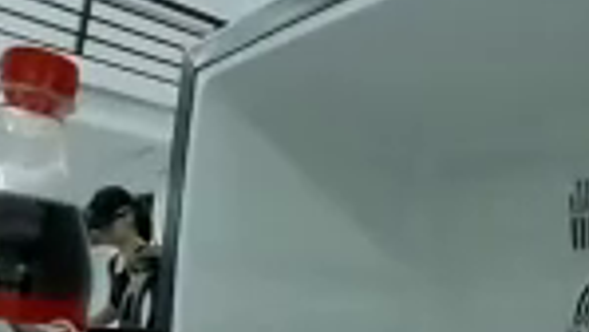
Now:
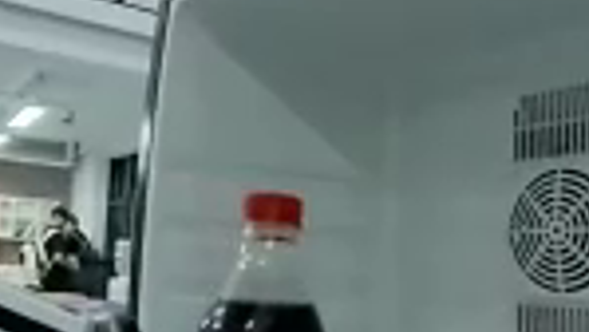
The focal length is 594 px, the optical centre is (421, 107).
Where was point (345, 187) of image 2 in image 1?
[378, 278]
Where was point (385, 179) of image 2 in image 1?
[419, 268]
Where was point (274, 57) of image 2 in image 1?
[308, 139]
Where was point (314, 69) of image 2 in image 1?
[348, 151]
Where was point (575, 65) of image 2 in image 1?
out of view
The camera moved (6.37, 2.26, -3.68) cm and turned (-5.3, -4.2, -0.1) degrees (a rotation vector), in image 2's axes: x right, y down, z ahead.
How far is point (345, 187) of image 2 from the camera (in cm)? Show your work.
In image 1: (378, 278)
Lens distortion: small
With the camera's turn undone = (378, 278) rotated by (5.3, 4.2, 0.1) degrees = (422, 219)
Shift in x = 422 - 345 = 77 px
Pixels from centre = 422 - 421 = 1 px
Depth = (focal length * move right - pixels from centre * move ahead) / shift = (594 * 6.37 - 1 * (-3.68)) / 77 = (3783.78 - (-3.68)) / 77 = 3787.46 / 77 = 49.2 cm
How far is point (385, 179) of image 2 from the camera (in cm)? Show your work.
In image 1: (419, 268)
Lens distortion: small
With the camera's turn undone = (419, 268) rotated by (5.3, 4.2, 0.1) degrees = (462, 211)
Shift in x = 462 - 385 = 77 px
Pixels from centre = 462 - 421 = 41 px
Depth = (focal length * move right - pixels from centre * move ahead) / shift = (594 * 6.37 - 41 * (-3.68)) / 77 = (3783.78 - (-150.88)) / 77 = 3934.66 / 77 = 51.1 cm
